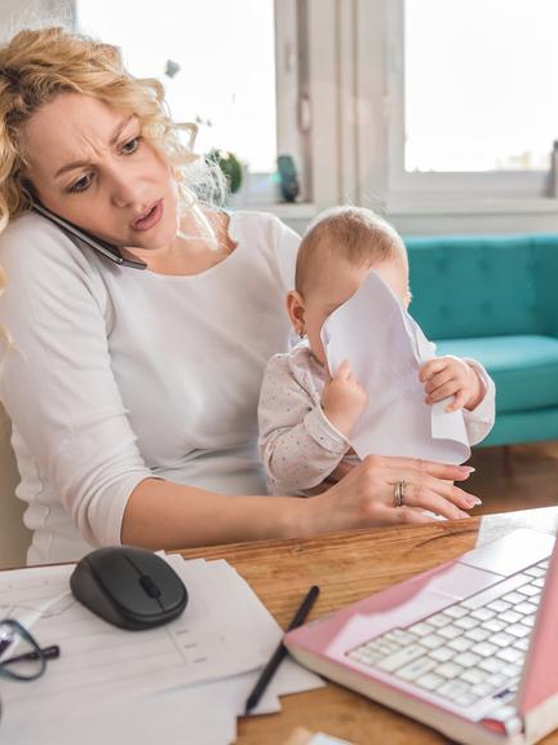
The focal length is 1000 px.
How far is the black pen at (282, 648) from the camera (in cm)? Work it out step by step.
Edges: (318, 586), (245, 715)
Physical size across the line of sight ≈ 10.6 cm
Size in the image = √((318 - 245)² + (715 - 586)²) = 148 px
Depth = focal length · physical size / size in the image = 1000 · 10.6 / 148 = 71.6 cm
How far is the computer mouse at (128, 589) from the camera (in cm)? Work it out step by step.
Edges: (69, 589), (187, 589)
Physical size across the line of sight ≈ 9.3 cm
Size in the image = 187 - 69 = 118 px
Depth = focal length · physical size / size in the image = 1000 · 9.3 / 118 = 78.8 cm
